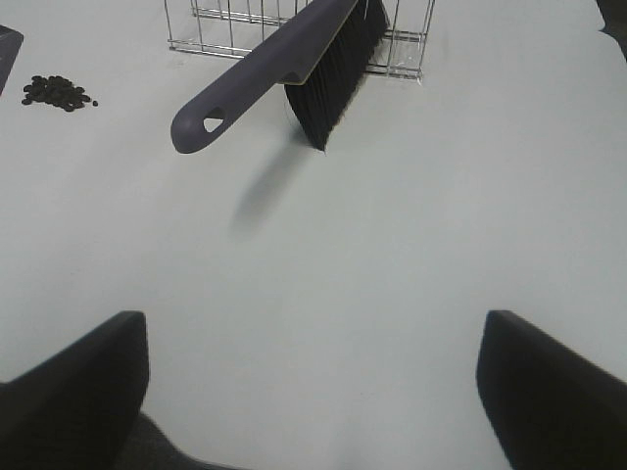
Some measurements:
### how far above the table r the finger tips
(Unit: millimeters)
Approx. 233 millimeters

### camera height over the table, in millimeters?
Approx. 348 millimeters

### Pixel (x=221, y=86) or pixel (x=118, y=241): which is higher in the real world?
Pixel (x=221, y=86)

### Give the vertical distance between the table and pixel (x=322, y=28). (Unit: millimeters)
Approx. 100 millimeters

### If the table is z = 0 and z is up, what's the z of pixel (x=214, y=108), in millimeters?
Approx. 118 millimeters

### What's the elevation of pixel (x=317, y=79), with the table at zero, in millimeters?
Approx. 59 millimeters

